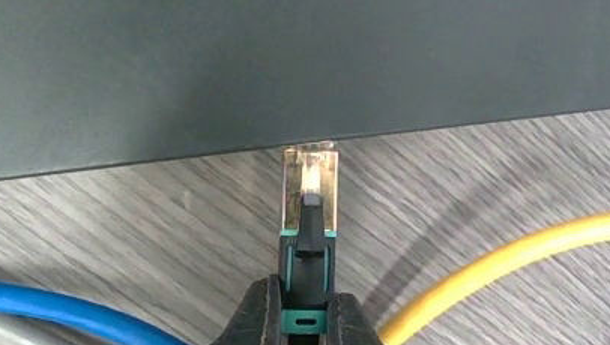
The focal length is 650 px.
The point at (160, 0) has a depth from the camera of 12 cm.
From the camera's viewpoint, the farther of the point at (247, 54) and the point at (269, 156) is the point at (269, 156).
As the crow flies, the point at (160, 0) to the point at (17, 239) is 6 cm.
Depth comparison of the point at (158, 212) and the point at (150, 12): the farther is the point at (158, 212).
